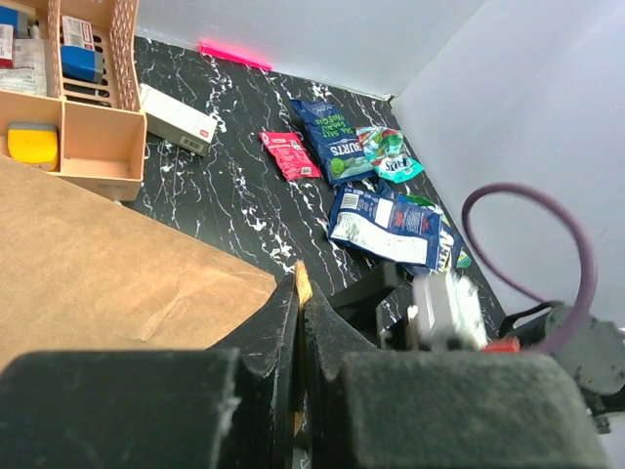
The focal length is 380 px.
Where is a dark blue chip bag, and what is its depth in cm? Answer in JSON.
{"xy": [400, 232], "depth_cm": 66.1}
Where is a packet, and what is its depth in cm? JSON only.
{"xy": [330, 132], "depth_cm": 74.1}
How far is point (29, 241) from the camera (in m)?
0.217
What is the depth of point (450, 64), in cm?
94.0
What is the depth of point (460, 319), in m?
0.210
